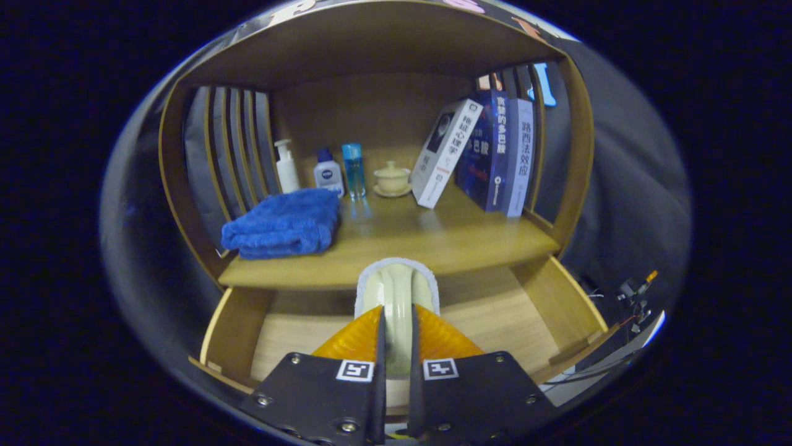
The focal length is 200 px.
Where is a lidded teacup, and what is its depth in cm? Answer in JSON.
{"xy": [391, 178], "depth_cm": 40.4}
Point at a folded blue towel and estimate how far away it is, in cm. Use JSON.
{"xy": [284, 224], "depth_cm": 24.0}
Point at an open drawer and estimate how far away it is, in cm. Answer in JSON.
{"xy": [495, 309], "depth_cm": 29.4}
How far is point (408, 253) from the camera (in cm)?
26.7
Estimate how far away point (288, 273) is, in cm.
23.3
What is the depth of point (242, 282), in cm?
21.4
